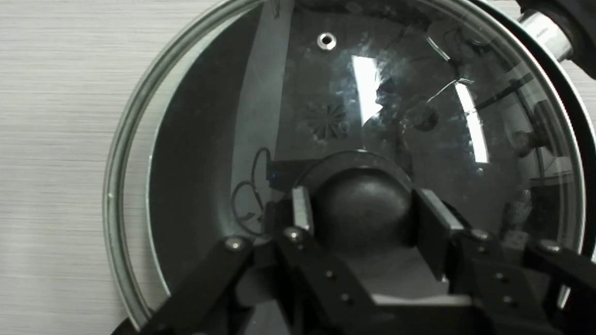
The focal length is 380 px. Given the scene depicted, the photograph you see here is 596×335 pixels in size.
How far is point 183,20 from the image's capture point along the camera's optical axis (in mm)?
315

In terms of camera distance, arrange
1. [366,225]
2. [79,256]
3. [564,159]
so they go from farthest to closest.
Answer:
[79,256]
[564,159]
[366,225]

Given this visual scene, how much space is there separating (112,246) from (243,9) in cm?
14.5

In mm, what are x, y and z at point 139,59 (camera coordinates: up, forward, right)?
(91, 318, -133)

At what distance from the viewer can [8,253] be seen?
32.7 centimetres

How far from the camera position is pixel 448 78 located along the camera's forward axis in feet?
0.67

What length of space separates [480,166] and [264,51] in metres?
0.13

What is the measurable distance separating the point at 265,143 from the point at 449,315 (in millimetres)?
133

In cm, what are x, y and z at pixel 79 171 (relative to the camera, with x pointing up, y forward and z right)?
(-0.4, 32.2, -18.8)

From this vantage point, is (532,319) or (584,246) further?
(584,246)

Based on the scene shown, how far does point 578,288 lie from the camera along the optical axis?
0.11 m

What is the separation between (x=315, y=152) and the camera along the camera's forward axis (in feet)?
0.66

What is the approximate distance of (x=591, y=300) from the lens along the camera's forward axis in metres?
0.10

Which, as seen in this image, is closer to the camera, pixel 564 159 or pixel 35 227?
pixel 564 159

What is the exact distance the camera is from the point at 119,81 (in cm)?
31.9

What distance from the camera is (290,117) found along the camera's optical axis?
20.3 centimetres

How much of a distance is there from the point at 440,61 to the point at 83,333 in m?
0.35

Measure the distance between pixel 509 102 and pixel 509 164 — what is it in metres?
0.03

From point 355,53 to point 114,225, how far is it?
15.8cm

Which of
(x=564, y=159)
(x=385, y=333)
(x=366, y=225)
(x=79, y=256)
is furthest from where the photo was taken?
(x=79, y=256)

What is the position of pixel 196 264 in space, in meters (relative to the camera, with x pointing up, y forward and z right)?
(-0.053, 0.206, -0.056)

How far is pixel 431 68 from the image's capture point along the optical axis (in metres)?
0.20

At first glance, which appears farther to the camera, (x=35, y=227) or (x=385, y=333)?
(x=35, y=227)
